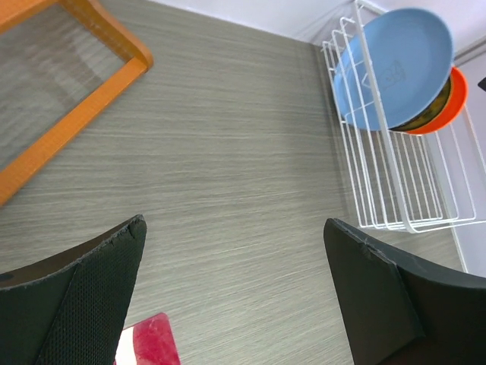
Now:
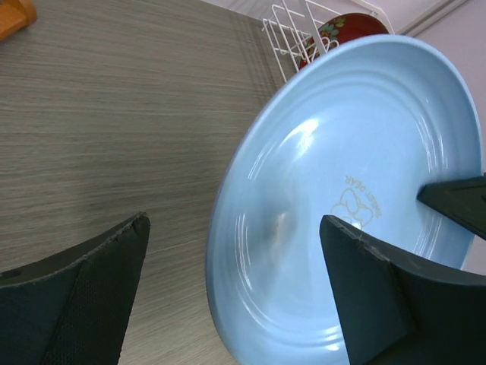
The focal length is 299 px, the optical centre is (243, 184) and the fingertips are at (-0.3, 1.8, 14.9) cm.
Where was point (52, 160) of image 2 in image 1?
[158, 176]
